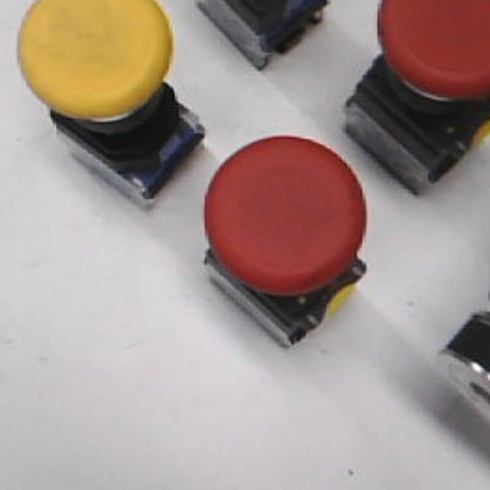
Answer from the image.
1. In the camera image, which way does the gripper travel when it goes straight from the red button at pixel x=284, y=214 over to the yellow button at pixel x=96, y=36: left or right?
left
2. Turning the picture 90 degrees anticlockwise into portrait, which half would hold the yellow button at pixel x=96, y=36, the bottom or top?
bottom
3. Working up from the photo's lower edge, would the red button at pixel x=284, y=214 be met later than the yellow button at pixel x=96, y=36?
no
